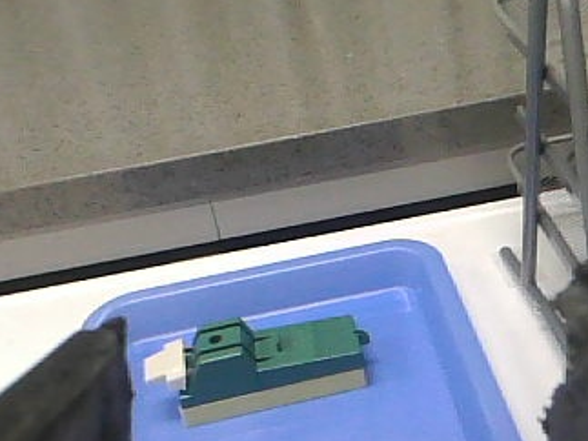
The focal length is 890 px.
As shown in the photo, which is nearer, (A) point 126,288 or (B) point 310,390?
(B) point 310,390

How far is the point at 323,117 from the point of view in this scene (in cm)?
72.7

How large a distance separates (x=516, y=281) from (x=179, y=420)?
0.256 metres

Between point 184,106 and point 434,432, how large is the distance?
0.398 meters

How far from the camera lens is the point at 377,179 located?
739mm

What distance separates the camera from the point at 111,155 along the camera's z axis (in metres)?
0.736

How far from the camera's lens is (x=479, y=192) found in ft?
2.475

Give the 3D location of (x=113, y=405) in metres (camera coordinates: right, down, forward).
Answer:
(-0.021, 0.021, 0.106)

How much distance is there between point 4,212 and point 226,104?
20.5cm

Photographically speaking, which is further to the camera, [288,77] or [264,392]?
[288,77]

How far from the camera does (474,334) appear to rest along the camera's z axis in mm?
561

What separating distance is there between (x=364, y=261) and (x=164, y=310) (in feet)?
0.494

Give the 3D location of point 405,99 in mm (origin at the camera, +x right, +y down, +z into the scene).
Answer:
(92, -100, 730)

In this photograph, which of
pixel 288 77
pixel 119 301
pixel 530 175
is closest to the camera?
pixel 530 175

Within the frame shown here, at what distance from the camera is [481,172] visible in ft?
2.436

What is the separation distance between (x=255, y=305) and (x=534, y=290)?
0.201 meters

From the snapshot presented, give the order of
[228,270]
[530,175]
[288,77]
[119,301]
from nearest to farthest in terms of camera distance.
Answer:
1. [530,175]
2. [119,301]
3. [228,270]
4. [288,77]

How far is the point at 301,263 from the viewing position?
0.663m

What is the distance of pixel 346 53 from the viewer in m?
0.849

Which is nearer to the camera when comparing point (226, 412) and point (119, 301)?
point (226, 412)

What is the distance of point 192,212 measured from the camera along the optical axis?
2.439 feet

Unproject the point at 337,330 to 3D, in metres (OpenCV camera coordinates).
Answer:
(0.029, 0.072, 0.584)

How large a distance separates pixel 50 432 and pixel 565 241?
508 millimetres
